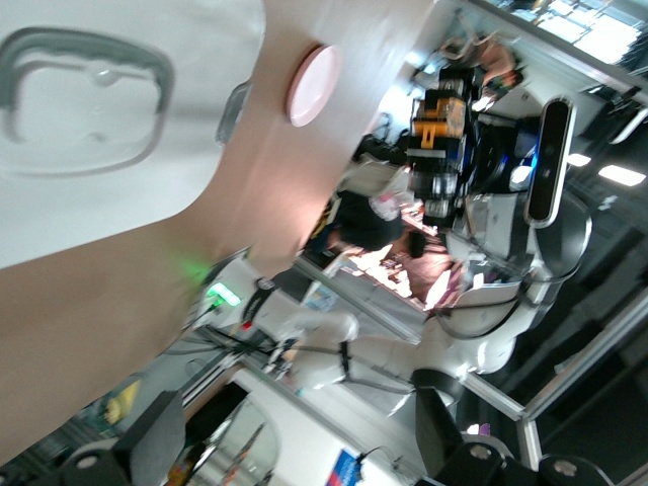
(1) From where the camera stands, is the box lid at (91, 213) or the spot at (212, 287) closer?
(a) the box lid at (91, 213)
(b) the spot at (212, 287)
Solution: a
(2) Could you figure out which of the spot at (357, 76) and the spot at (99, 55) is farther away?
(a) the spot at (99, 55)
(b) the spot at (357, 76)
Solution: b
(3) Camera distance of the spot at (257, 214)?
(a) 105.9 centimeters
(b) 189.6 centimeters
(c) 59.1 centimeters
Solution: a
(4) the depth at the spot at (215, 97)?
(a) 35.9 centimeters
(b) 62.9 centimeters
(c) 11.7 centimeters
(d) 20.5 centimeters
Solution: a
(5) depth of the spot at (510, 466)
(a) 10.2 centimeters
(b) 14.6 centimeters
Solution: a
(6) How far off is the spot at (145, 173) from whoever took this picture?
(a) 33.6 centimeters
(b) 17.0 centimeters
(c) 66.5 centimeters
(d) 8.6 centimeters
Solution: a
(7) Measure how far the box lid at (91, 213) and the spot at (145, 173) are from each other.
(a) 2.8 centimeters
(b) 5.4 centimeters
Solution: b
